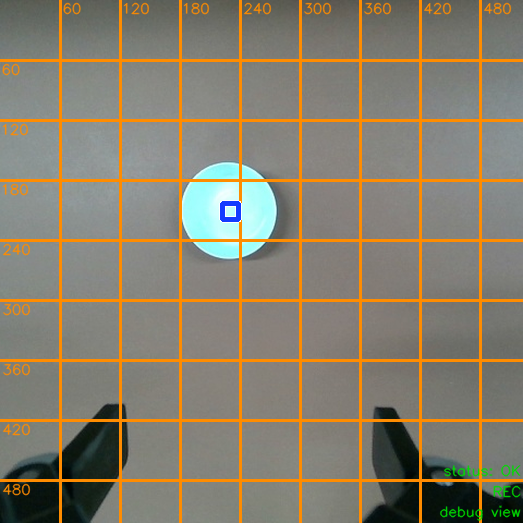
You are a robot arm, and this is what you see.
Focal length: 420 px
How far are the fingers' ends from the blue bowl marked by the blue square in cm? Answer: 42.7
